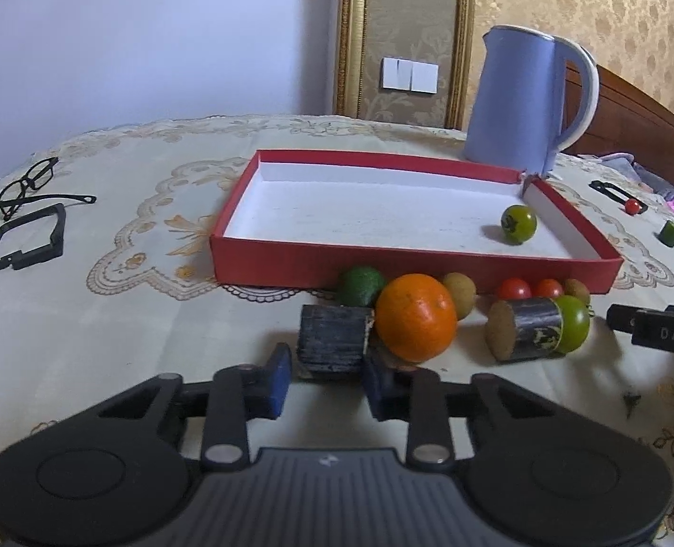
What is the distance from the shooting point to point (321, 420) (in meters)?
0.144

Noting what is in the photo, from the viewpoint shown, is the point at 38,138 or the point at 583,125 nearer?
the point at 583,125

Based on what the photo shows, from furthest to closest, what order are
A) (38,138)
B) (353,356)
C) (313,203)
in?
(38,138)
(313,203)
(353,356)

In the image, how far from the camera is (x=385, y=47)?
81.2cm

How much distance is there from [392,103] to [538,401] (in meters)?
0.986

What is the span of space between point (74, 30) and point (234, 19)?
0.492 meters

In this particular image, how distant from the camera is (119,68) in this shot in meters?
0.724

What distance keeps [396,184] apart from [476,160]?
0.212 m

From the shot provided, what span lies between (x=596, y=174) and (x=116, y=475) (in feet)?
2.776

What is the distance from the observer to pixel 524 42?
36.2cm

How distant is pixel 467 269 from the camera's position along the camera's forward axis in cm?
20.7

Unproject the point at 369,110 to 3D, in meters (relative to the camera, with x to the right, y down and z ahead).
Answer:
(0.091, -0.453, 0.910)

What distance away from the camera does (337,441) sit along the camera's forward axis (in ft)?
0.447

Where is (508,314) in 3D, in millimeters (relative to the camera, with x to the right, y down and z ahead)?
(90, 22, 169)

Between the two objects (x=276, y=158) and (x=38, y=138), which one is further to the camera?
(x=38, y=138)

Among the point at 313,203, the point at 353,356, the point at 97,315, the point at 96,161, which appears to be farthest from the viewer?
the point at 96,161

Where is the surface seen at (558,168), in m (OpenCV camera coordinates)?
(0.425, -0.199, 0.560)

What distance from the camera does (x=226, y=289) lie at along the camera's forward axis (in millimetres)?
212

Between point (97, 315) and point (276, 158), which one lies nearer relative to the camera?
point (97, 315)

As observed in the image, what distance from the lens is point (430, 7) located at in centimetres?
76.5

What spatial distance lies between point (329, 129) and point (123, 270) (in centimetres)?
45.4

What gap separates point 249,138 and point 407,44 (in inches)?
24.69

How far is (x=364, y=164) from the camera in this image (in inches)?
14.01
